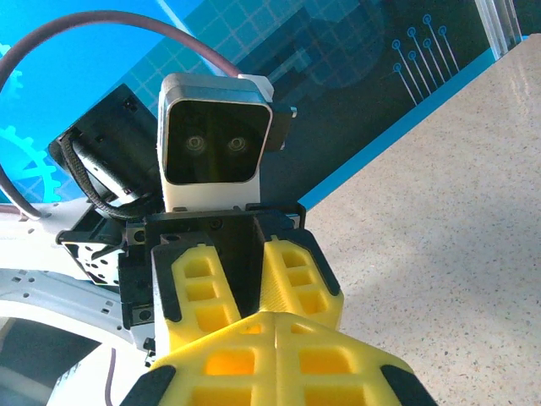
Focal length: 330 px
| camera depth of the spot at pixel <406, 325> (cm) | 38.3 |
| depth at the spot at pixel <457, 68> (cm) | 69.8 |
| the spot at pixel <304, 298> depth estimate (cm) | 12.9 |
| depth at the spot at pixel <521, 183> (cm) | 41.4 |
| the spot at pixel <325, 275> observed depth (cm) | 14.0 |
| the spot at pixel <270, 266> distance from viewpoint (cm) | 14.1 |
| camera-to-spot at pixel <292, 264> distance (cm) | 14.9 |
